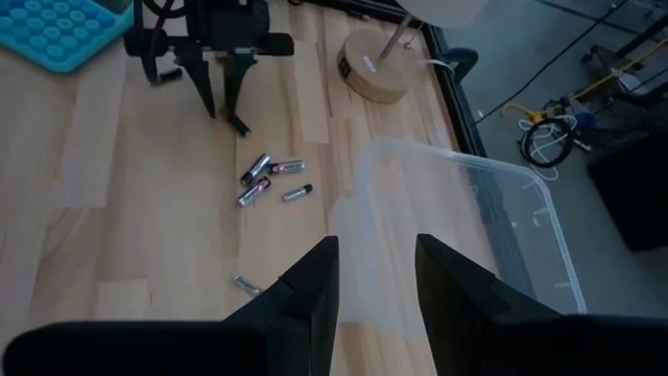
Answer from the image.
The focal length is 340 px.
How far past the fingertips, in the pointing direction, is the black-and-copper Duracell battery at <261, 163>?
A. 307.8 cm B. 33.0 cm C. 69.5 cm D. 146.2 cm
B. 33.0 cm
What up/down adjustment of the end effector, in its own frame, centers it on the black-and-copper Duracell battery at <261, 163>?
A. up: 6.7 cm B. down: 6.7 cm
B. down: 6.7 cm
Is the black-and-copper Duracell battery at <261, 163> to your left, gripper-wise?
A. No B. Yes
B. Yes
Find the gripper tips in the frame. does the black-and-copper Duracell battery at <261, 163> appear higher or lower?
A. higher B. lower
A. higher
